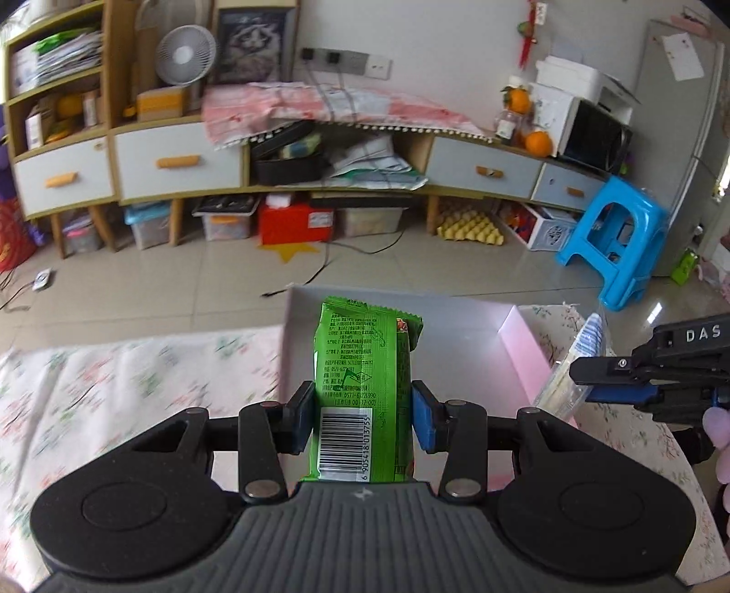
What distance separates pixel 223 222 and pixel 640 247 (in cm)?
144.1

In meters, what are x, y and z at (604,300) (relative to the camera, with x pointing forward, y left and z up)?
(1.079, -0.947, 0.036)

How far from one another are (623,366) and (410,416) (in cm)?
11.8

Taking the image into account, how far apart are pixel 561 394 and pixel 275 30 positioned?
1146 millimetres

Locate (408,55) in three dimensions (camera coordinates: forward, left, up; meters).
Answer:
(0.929, -0.161, 0.885)

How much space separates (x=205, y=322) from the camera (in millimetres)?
746

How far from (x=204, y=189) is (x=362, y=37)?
0.71 m

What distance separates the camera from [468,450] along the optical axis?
0.241 ft

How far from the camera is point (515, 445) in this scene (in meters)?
0.09

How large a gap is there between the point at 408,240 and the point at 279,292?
19.93 inches

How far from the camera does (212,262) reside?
910 mm

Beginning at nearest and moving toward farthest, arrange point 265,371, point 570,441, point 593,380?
1. point 570,441
2. point 593,380
3. point 265,371

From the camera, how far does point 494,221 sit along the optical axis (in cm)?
139.8

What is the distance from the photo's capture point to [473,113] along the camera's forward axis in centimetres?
110.1

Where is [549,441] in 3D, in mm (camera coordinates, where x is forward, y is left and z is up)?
(80, -53, -37)

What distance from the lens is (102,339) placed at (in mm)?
647

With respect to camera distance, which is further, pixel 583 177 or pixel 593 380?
pixel 583 177

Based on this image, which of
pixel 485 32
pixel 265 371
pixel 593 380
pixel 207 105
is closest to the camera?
pixel 593 380

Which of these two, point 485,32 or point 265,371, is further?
point 485,32

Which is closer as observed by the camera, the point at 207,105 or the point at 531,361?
the point at 531,361

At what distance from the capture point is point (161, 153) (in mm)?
716

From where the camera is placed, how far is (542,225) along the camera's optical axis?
1.20 m

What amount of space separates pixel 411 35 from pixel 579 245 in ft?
3.36
